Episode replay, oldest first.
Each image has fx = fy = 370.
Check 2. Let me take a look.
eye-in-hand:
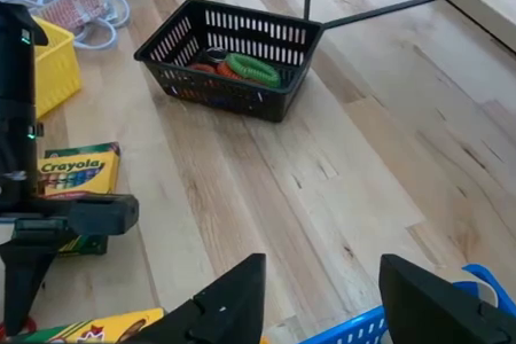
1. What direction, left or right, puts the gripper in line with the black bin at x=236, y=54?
left
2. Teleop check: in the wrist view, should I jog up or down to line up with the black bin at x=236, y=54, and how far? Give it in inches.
2.6 up
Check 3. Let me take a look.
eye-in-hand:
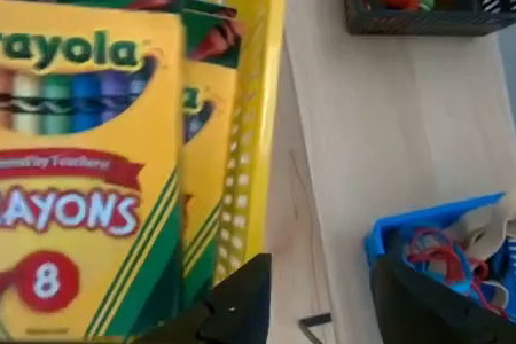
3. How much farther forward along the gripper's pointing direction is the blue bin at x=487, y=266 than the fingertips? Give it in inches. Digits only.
6.3
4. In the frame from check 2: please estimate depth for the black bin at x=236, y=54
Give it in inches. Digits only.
15.1
